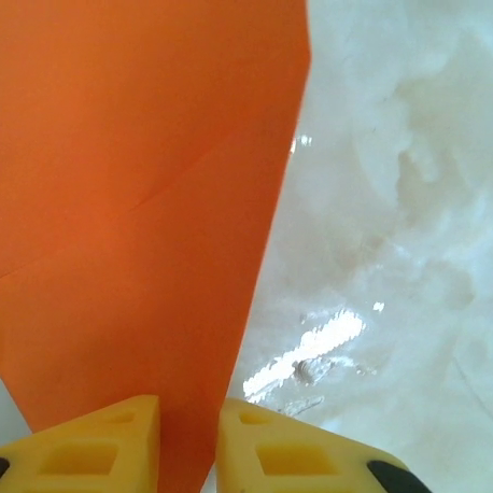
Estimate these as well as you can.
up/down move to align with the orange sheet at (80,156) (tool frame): 5.1 centimetres up.
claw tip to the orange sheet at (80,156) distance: 6.4 centimetres.
